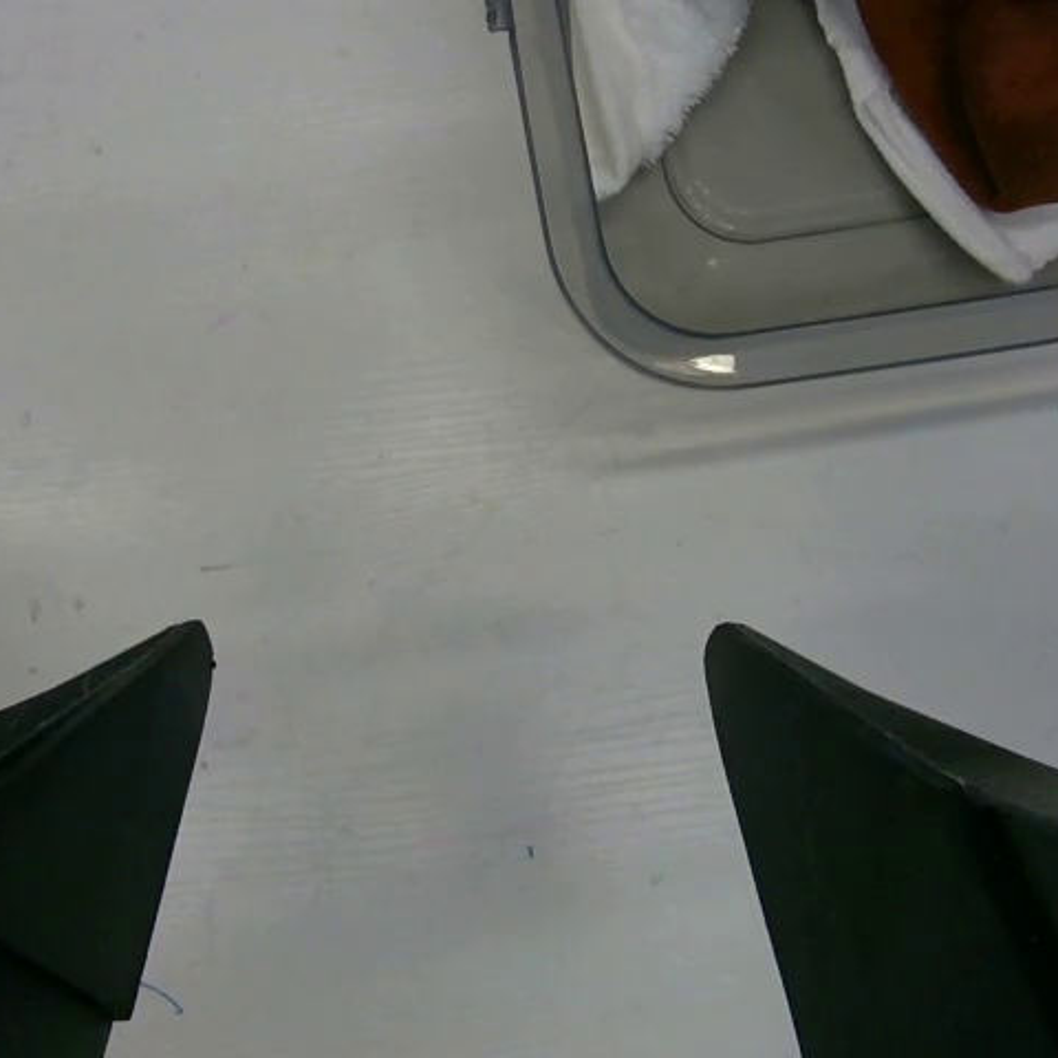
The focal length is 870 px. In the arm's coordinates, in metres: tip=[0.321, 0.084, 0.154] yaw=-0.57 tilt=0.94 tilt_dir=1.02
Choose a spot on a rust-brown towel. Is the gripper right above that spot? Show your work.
Rust-brown towel: pixel (992, 76)
Spot straight below the gripper: (471, 625)
Error right in the picture ≈ 0.154 m
Error up in the picture ≈ 0.163 m
Picture right, in the arm's axes = (cos(yaw), sin(yaw)) = (cos(-0.57), sin(-0.57)) = (0.842, -0.540)
Picture up, in the arm's axes = (-sin(yaw), cos(yaw)) = (0.540, 0.842)
Move = error right × picture right + error up × picture up = 0.154 × (0.842, -0.540) + 0.163 × (0.540, 0.842) = (0.218, 0.054) m
Target = tip + move = (0.321, 0.084) + (0.218, 0.054) = (0.539, 0.138) m
Distance to move = √(0.218² + 0.054²) = 0.225 m
Lined up (within 0.02 m)? 0.225 ≥ 0.02, so no
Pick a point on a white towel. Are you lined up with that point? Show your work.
White towel: pixel (1023, 241)
Spot straight below the gripper: (471, 625)
Error right in the picture ≈ 0.179 m
Error up in the picture ≈ 0.124 m
Picture right, in the arm's axes = (cos(yaw), sin(yaw)) = (cos(-0.57), sin(-0.57)) = (0.842, -0.540)
Picture up, in the arm's axes = (-sin(yaw), cos(yaw)) = (0.540, 0.842)
Move = error right × picture right + error up × picture up = 0.179 × (0.842, -0.540) + 0.124 × (0.540, 0.842) = (0.218, 0.008) m
Target = tip + move = (0.321, 0.084) + (0.218, 0.008) = (0.539, 0.092) m
Distance to move = √(0.218² + 0.008²) = 0.218 m
Lined up (within 0.02 m)? 0.218 ≥ 0.02, so no
